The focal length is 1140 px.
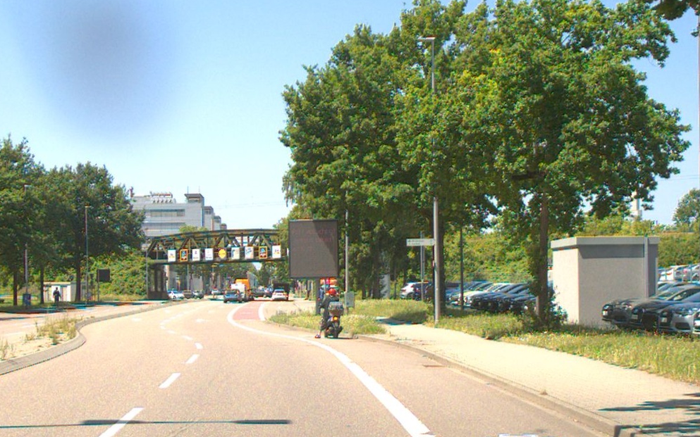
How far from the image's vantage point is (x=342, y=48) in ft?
177

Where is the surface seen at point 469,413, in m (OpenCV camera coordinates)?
(1.46, 2.29, 13.96)

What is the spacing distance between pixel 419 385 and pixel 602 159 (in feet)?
42.0

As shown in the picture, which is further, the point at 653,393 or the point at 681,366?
the point at 681,366

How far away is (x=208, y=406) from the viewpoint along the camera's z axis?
1481 centimetres

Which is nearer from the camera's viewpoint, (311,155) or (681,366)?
(681,366)

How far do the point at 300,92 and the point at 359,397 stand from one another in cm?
3602

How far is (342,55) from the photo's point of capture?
177 ft

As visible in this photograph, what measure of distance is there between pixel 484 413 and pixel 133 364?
11.1m

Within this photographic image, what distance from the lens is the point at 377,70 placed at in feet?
159

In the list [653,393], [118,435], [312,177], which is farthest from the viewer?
[312,177]

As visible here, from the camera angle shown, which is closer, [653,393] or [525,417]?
[525,417]

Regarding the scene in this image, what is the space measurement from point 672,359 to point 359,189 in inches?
1099

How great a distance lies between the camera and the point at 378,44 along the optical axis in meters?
53.2

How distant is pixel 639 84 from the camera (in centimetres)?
3087

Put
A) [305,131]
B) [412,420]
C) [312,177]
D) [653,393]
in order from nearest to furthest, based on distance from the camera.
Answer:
[412,420] < [653,393] < [305,131] < [312,177]

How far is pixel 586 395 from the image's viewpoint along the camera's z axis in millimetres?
14930

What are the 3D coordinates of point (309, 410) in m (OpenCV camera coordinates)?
(-0.51, 2.34, 14.38)

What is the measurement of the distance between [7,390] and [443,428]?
25.2 ft

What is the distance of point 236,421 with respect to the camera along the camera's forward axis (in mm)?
13097

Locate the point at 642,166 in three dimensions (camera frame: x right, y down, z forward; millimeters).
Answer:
(7308, -1239, 28895)

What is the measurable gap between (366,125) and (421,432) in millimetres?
35581

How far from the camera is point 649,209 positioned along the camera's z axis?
28609mm
